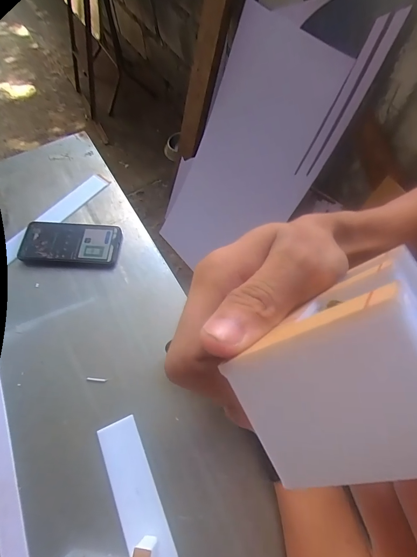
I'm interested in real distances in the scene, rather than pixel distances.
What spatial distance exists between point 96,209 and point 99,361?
0.291 metres

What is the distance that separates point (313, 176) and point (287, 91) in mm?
307

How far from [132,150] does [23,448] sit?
1697 mm

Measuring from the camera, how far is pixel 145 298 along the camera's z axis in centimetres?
52.3

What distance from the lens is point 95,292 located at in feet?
1.707

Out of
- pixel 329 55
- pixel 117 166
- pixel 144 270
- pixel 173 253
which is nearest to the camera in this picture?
pixel 144 270

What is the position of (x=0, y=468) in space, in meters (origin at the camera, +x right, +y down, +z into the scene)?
(-0.262, 0.240, 0.397)

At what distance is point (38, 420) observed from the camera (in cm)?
41.8

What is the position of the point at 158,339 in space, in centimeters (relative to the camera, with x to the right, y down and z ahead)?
(-7.9, 9.6, 49.2)

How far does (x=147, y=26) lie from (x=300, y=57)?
1.597 metres

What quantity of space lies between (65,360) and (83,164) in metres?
0.425

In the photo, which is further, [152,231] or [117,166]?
[117,166]

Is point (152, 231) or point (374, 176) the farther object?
point (152, 231)

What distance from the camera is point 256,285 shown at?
117mm

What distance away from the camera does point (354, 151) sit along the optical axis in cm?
87.2

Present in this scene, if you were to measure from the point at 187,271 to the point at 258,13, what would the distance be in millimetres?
932

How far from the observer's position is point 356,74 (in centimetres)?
73.0

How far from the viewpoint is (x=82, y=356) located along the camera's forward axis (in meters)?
0.460

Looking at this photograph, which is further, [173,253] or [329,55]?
[173,253]

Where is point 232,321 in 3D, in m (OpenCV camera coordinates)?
(0.008, 0.014, 0.105)

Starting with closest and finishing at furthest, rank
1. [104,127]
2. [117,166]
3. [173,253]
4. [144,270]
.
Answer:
1. [144,270]
2. [173,253]
3. [117,166]
4. [104,127]

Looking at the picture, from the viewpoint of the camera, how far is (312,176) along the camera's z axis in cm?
97.2

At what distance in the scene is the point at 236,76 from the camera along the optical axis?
100.9cm
